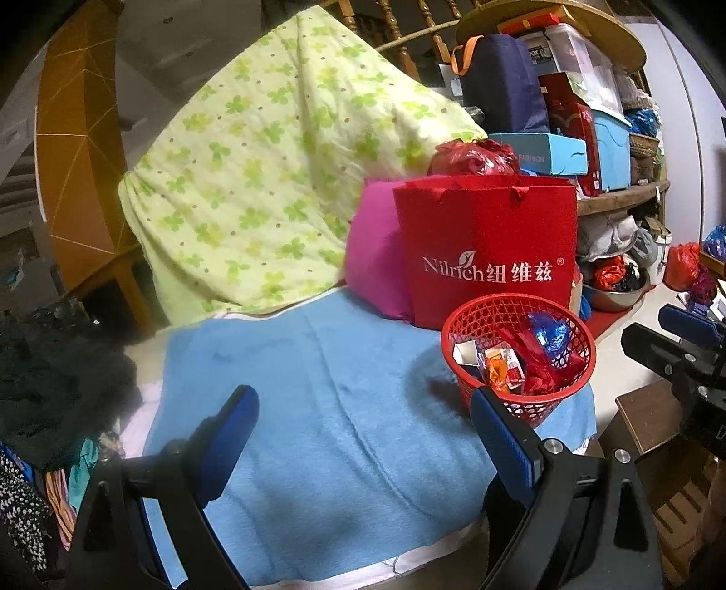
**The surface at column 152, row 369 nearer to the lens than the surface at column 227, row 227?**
Yes.

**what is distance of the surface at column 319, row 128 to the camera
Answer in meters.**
Close to 0.847 metres.

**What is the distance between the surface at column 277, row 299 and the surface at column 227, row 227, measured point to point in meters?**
Close to 0.393 metres.

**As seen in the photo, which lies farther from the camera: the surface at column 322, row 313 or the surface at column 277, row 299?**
That would be the surface at column 277, row 299.

